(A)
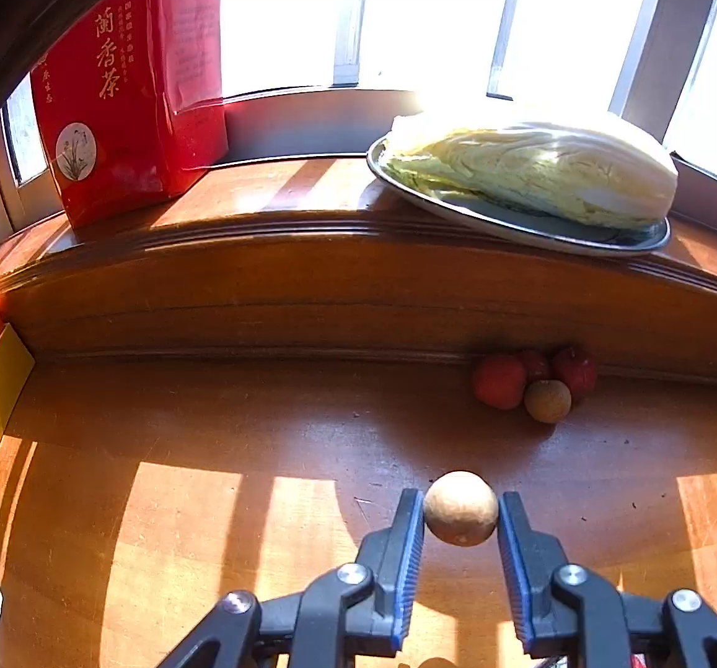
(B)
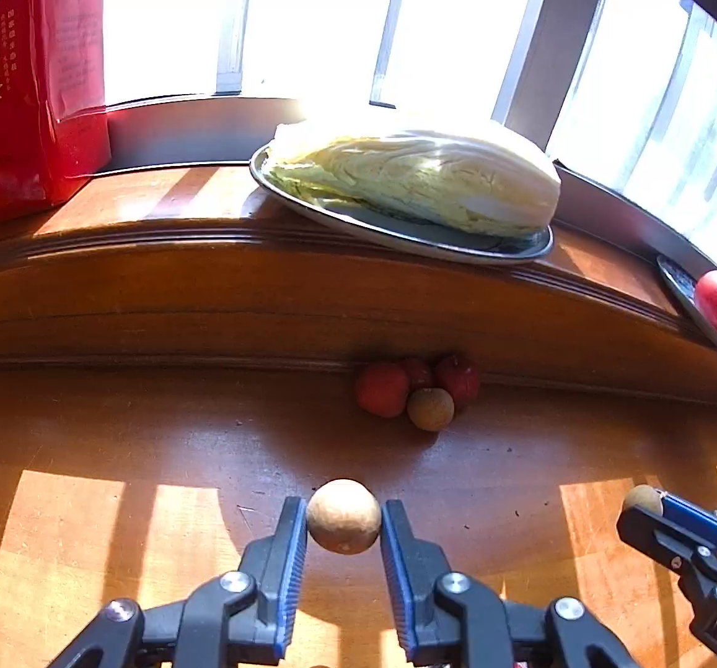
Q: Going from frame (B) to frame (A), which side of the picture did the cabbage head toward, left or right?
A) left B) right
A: B
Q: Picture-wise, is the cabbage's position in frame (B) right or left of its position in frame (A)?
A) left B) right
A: A
